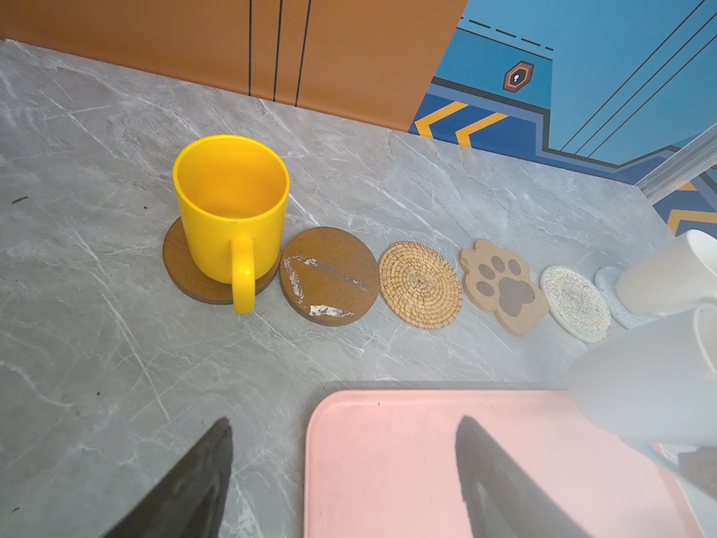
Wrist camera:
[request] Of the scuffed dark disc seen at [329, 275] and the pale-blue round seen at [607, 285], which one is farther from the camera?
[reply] the pale-blue round
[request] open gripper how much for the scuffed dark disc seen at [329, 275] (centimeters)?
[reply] 10.7 cm
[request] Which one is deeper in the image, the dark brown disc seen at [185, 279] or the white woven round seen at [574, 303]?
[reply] the white woven round
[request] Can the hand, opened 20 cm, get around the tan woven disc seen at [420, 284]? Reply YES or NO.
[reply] YES
